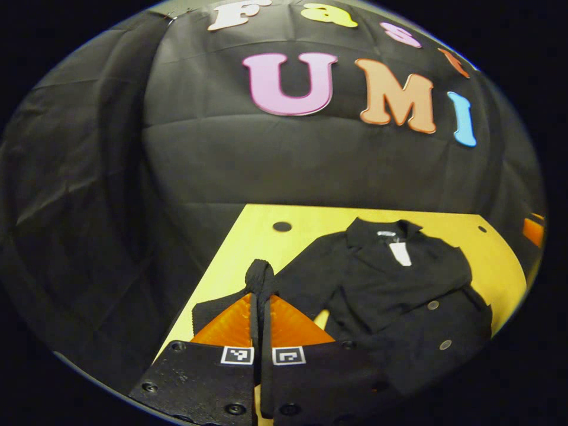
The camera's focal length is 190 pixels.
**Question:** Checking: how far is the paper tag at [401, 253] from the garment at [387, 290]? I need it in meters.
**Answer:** About 0.127 m apart.

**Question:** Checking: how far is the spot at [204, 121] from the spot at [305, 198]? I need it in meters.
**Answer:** About 0.471 m apart.

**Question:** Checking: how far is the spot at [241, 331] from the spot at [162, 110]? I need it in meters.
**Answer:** About 0.788 m apart.

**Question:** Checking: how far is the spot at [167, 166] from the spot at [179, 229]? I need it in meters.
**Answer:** About 0.310 m apart.

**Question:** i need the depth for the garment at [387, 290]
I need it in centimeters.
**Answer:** Maybe 25.5 cm.

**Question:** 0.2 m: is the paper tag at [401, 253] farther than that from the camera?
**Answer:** yes

